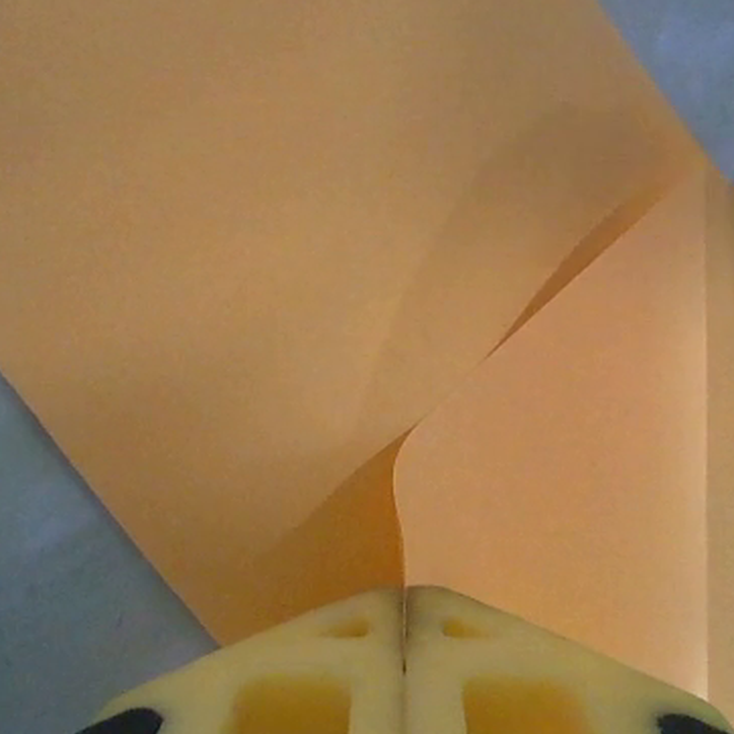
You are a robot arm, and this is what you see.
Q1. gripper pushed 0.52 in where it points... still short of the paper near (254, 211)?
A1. yep

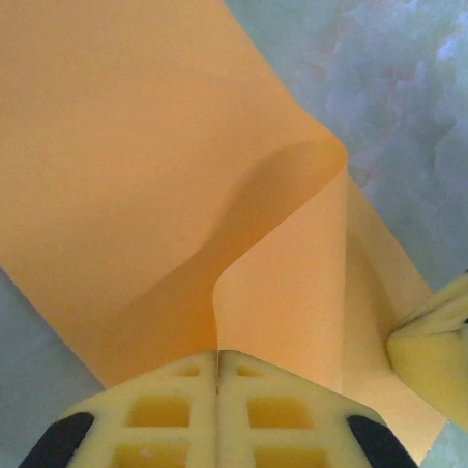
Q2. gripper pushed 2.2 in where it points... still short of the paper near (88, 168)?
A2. nope

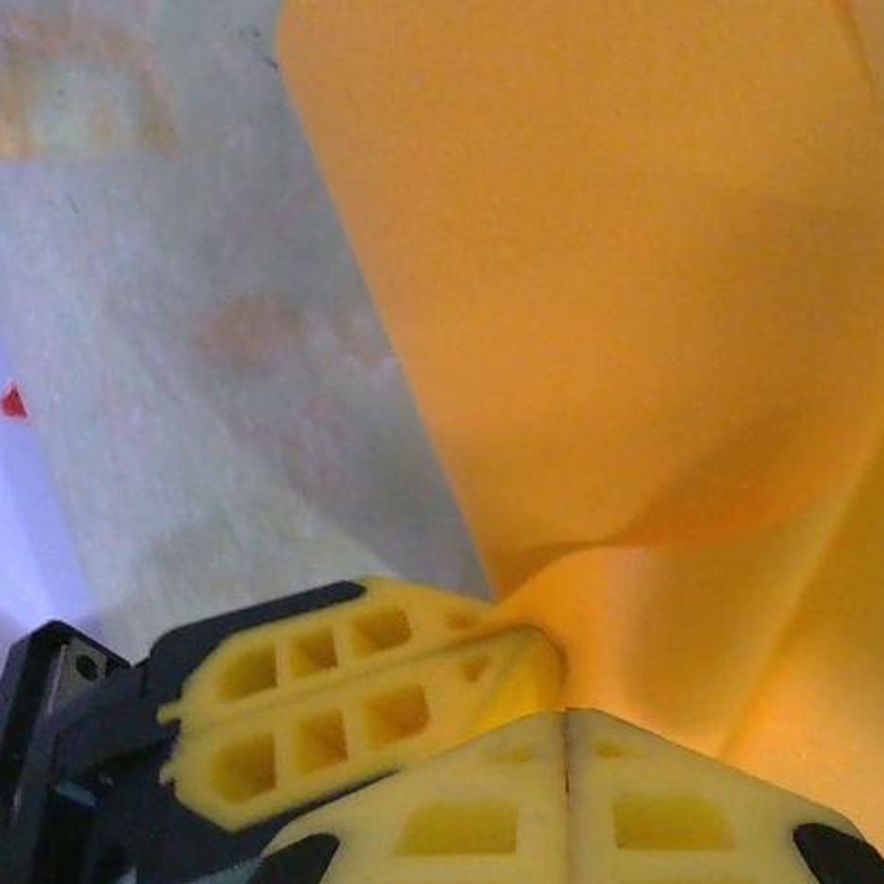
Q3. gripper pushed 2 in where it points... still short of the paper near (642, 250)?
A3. nope

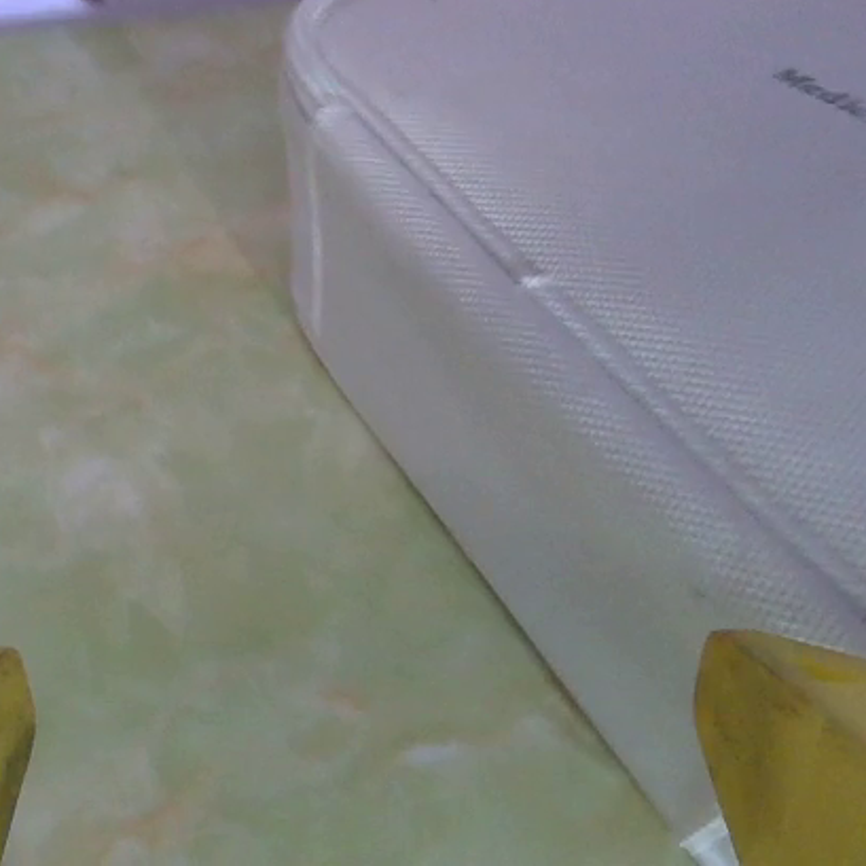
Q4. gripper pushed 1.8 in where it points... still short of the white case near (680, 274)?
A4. yep

